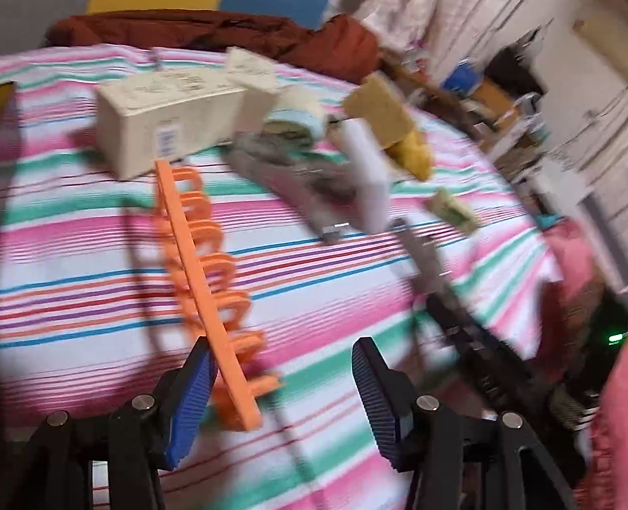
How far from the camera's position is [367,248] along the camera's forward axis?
0.804 ft

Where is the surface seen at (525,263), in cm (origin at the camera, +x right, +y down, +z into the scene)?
(39.2, 1.4, 46.3)

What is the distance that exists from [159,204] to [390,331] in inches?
6.82

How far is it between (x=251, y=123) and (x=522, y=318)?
1.312 feet

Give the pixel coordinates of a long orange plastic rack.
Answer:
(202, 272)

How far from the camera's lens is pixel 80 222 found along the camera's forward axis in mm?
138

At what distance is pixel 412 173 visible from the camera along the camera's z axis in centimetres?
38.5

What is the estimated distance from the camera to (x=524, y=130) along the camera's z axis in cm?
189.2

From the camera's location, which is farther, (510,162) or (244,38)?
(510,162)

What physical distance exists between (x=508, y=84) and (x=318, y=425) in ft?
9.068

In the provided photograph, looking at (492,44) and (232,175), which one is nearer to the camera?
(232,175)

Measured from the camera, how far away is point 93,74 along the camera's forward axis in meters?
0.210

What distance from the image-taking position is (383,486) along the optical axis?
13.7 cm

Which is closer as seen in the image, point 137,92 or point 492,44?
point 137,92

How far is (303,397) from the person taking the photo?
0.148m

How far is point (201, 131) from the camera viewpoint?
192 millimetres

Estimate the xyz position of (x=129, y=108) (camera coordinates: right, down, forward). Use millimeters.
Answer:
(-102, -84, 134)

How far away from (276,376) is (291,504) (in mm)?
70
